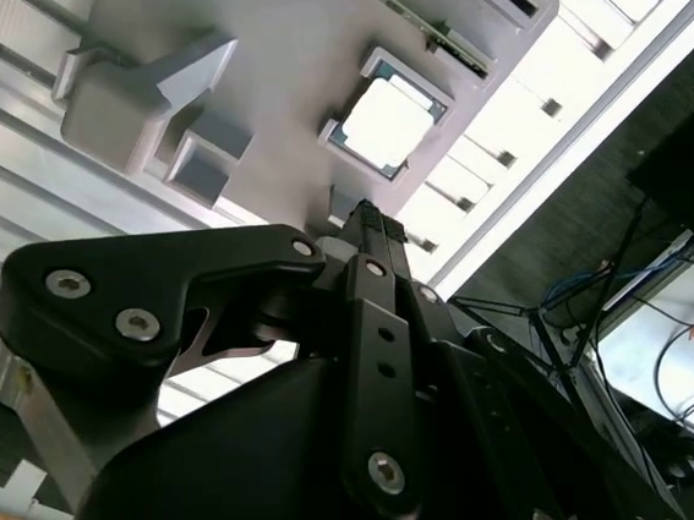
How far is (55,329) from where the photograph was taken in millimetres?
66

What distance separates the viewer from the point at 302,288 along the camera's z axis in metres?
0.108

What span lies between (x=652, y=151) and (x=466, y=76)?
1.122 metres

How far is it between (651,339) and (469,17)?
4.308ft

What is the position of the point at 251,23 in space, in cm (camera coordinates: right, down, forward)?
(-5.4, -13.3, 27.2)

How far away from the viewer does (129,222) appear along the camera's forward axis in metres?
0.346

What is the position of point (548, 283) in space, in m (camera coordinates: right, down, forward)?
(0.565, 0.065, 1.367)

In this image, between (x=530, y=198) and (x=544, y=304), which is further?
(x=544, y=304)

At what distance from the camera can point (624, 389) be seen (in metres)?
1.402

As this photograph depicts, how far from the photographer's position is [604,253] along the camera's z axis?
1311 mm

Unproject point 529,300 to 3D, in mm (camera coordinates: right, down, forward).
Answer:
(521, 116, 1398)

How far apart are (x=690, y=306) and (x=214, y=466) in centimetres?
147.5

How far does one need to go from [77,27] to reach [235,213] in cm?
14.4

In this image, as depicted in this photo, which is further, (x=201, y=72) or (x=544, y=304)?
(x=544, y=304)

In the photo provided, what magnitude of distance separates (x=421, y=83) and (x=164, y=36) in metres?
0.149

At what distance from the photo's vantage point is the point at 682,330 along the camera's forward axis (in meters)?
1.276

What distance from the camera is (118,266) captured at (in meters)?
0.080

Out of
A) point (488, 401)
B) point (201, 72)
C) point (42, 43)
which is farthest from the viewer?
point (42, 43)

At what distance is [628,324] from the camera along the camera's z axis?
1.270 m

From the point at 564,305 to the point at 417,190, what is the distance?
1167 mm

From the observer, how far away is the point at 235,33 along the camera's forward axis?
0.900 feet

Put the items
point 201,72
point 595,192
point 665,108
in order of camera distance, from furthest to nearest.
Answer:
point 595,192 → point 665,108 → point 201,72

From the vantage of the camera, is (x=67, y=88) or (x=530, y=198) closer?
(x=67, y=88)
